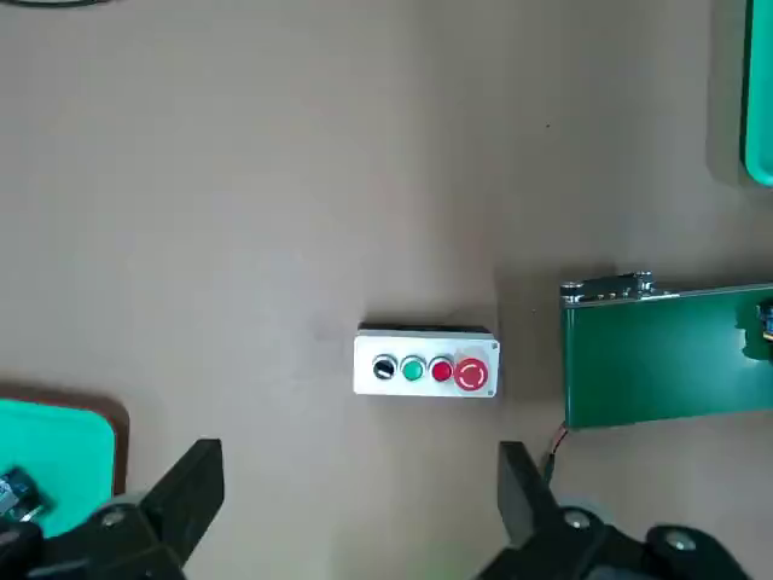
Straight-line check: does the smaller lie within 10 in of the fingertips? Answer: no
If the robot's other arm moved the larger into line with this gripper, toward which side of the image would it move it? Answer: left
